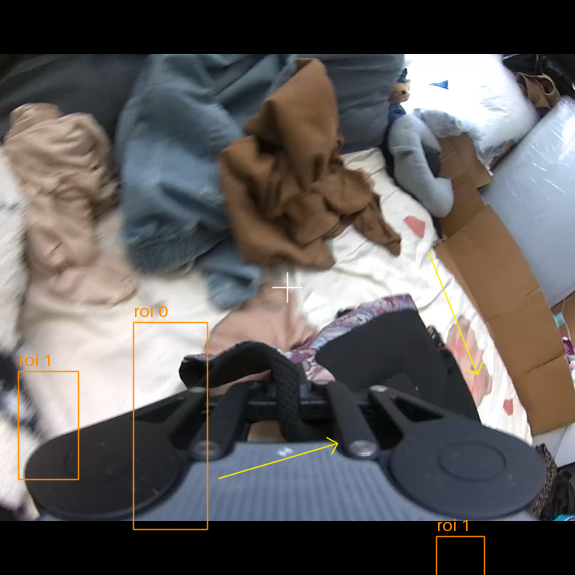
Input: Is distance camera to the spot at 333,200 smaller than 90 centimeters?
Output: yes
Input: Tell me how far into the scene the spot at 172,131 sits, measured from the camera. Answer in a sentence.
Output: It's roughly 23.9 centimeters from the lens.
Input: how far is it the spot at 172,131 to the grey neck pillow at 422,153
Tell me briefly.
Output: Somewhere around 56.2 centimeters.
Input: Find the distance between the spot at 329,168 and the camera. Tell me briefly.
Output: Maybe 44.5 centimeters.
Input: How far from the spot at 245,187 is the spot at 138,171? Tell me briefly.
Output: 12.2 centimeters or so.
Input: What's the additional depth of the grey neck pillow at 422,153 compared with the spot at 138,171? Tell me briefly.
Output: Around 28.2 centimeters deeper.
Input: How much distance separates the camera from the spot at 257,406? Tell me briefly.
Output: 9.1 centimeters from the camera.
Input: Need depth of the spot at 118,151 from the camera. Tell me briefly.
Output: About 24.3 centimeters from the camera.
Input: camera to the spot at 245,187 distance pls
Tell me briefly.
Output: Close to 26.9 centimeters.
